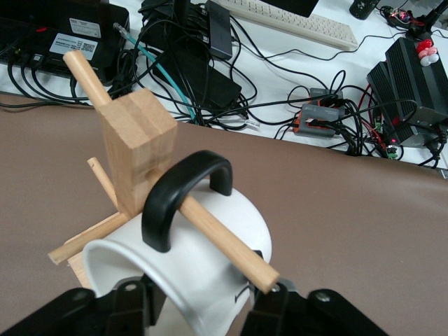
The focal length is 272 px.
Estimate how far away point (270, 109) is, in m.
0.634
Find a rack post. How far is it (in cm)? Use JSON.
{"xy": [136, 145], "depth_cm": 11.2}
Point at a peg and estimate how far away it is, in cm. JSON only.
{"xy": [225, 243], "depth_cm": 11.3}
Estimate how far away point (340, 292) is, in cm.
46.6
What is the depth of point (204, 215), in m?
0.119
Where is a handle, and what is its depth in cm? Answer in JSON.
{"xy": [183, 195], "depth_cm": 11.9}
